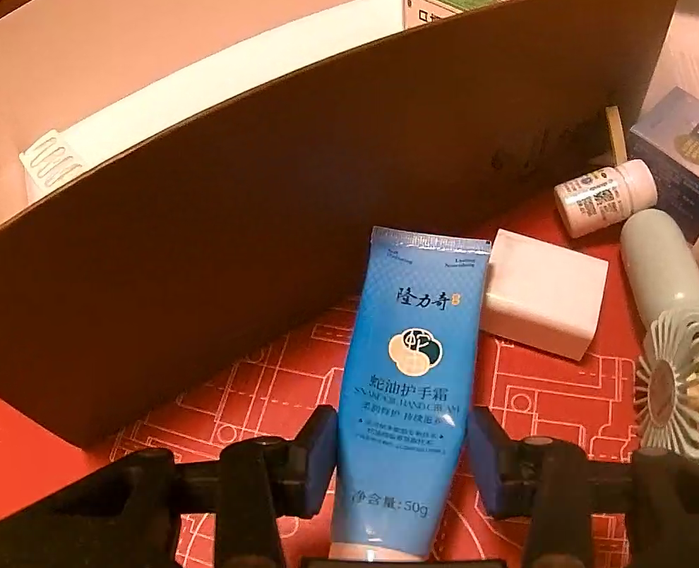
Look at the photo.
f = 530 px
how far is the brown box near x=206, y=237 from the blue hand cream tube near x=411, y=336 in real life It comes to 7.4 centimeters.
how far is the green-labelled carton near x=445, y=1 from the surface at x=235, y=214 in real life It comes to 20.3 centimeters.
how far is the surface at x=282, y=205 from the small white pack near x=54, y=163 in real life It comes to 16.3 centimeters.
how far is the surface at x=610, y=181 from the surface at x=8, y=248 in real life It comes to 23.8 centimeters.
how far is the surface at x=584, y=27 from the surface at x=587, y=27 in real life It comes to 0.1 centimeters.
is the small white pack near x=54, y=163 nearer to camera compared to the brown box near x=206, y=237 no
